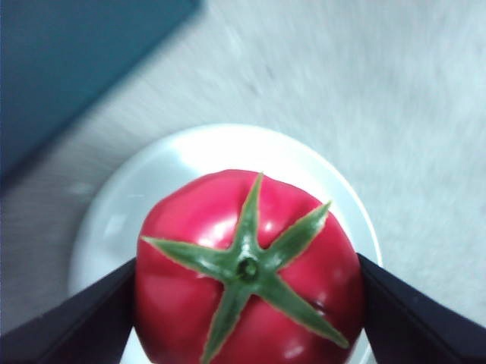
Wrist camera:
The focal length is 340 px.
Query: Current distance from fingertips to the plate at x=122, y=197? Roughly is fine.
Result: 5 inches
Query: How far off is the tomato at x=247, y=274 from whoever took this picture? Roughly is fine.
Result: 4 inches
